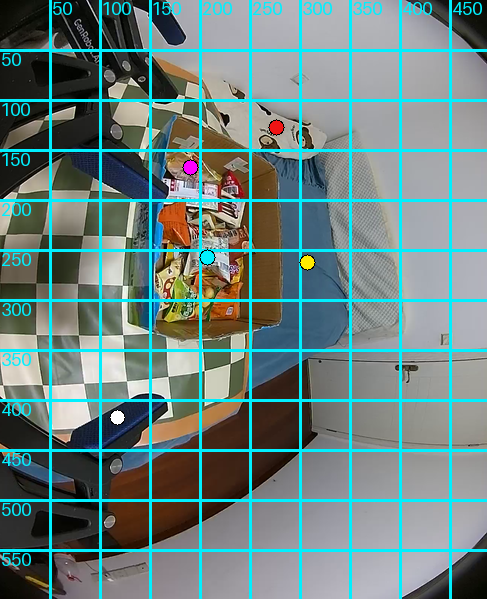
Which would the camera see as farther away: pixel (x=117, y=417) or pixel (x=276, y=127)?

Pixel (x=276, y=127).

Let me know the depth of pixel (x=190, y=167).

35.5 cm.

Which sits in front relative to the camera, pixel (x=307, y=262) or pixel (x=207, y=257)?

Pixel (x=207, y=257).

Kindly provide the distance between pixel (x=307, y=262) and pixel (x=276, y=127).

82.8 cm.

